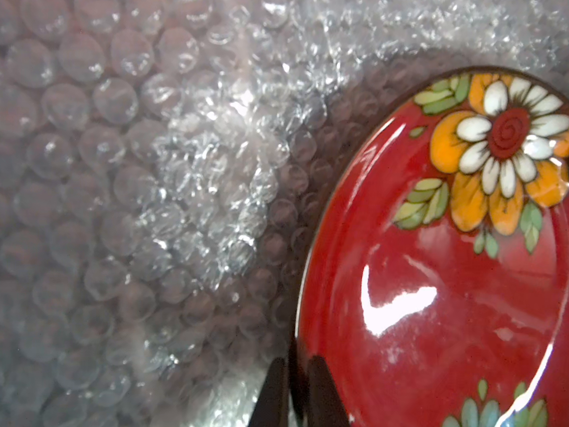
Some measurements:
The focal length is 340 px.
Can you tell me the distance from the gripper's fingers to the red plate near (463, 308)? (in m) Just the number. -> 0.075
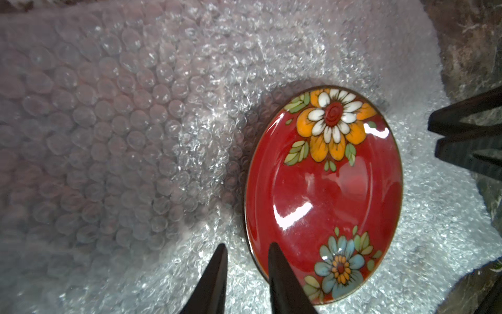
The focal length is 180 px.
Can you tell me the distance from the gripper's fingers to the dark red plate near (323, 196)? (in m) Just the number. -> 0.086
